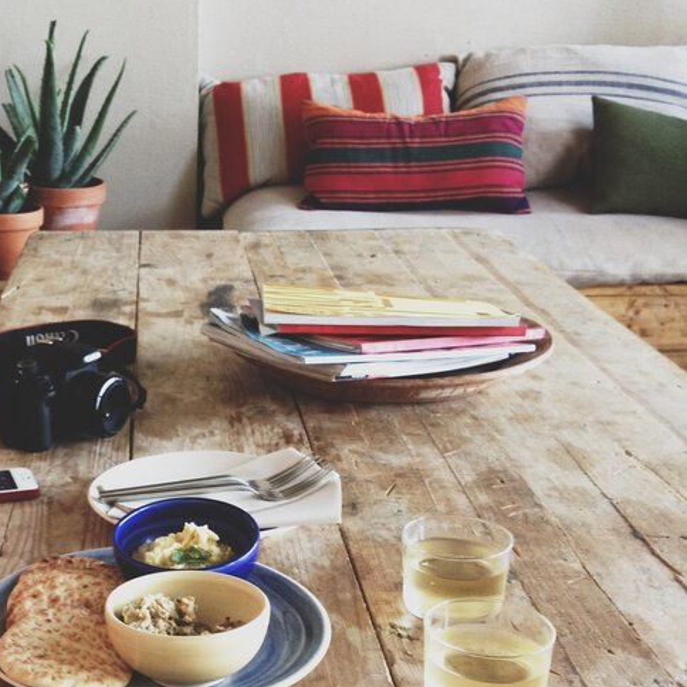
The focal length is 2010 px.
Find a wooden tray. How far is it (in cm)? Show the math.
Position in the image: (406, 383)
Endpoints: (239, 355), (548, 355)
Span in pixels = 548 - 239 = 309 px
Actual span: about 32.4 cm
Depth = focal length * actual span / span in pixels = 2010 * 32.4 / 309 = 210.8 cm
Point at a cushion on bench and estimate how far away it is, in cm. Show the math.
Position in the image: (277, 128)
Endpoints: (203, 154), (453, 66)
Span in pixels = sqrt((453 - 203)^2 + (154 - 66)^2) = 265 px
Actual span: about 53.9 cm
Depth = focal length * actual span / span in pixels = 2010 * 53.9 / 265 = 408.8 cm
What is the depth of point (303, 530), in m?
1.838
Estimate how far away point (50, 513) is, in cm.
186.0
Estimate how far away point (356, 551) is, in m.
1.799
